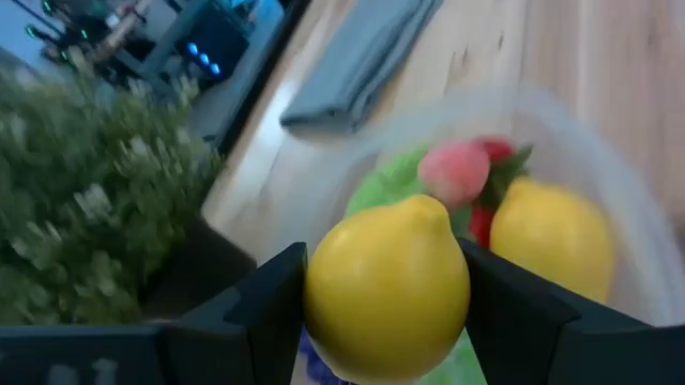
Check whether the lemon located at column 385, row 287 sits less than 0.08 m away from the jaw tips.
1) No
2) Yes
2
